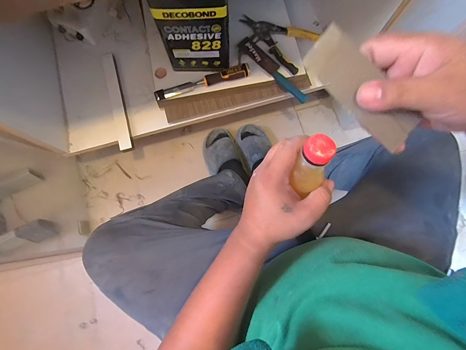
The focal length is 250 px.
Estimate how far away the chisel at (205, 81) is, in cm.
69.6
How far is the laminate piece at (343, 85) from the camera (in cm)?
21.0
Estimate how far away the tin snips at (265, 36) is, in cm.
72.4
